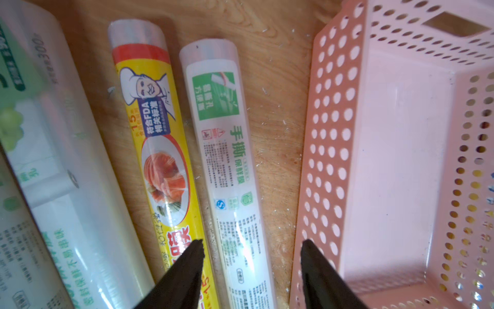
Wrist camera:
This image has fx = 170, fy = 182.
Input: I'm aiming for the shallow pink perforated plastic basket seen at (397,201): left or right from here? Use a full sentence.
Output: The shallow pink perforated plastic basket is positioned to the gripper's right.
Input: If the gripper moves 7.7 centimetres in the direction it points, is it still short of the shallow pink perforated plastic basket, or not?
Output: Yes
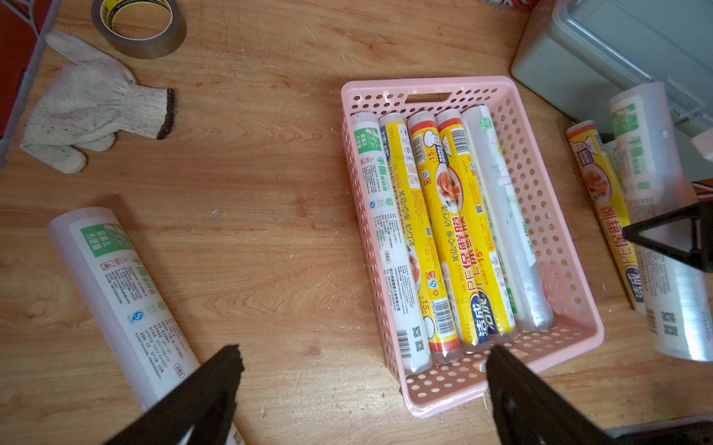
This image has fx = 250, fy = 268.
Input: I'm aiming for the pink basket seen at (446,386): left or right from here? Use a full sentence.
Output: The pink basket is positioned to the gripper's right.
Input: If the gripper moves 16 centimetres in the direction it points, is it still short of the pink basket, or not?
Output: No
